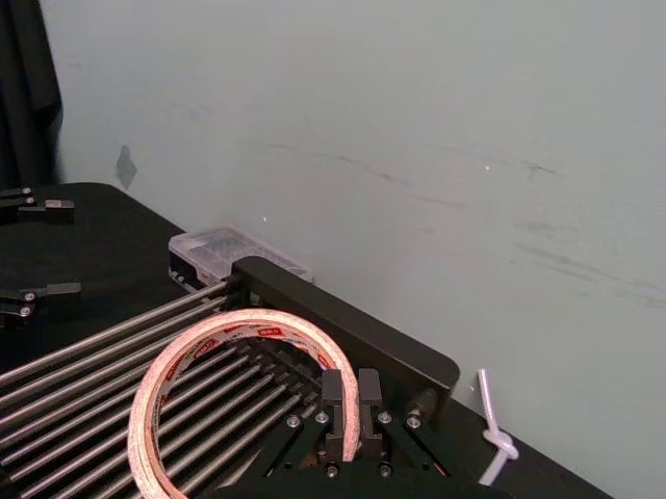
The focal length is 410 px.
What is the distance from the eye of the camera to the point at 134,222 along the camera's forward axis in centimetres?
61.1

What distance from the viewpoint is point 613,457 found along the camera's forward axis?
31.2 cm

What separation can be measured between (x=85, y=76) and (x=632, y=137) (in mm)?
794

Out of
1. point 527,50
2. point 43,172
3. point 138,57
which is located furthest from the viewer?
point 43,172

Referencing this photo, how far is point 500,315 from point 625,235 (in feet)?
0.361

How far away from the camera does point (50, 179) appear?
0.874m

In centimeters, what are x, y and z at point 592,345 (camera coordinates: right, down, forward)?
(19.1, 6.7, 30.2)

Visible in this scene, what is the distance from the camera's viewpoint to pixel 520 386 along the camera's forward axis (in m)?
0.345

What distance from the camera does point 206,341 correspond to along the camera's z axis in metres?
0.186

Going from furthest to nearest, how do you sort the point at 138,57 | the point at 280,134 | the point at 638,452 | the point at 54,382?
1. the point at 138,57
2. the point at 280,134
3. the point at 638,452
4. the point at 54,382

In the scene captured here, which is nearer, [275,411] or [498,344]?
[275,411]

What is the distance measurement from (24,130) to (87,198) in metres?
0.250

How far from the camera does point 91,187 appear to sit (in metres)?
0.714

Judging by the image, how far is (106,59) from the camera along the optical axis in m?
0.642

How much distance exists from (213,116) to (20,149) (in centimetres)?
52.2

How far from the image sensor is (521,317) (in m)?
0.330

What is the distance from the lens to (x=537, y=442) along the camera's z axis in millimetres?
347

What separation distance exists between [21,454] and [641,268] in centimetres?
42.2

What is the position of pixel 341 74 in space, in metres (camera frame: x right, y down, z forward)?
(0.006, -0.169, 0.380)

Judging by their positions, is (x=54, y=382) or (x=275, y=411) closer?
(x=54, y=382)

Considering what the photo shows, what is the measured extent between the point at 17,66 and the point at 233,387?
0.775 meters

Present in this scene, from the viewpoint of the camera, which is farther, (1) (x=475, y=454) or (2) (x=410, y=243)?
(2) (x=410, y=243)

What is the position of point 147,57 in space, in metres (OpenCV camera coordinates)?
(-0.266, -0.280, 0.574)
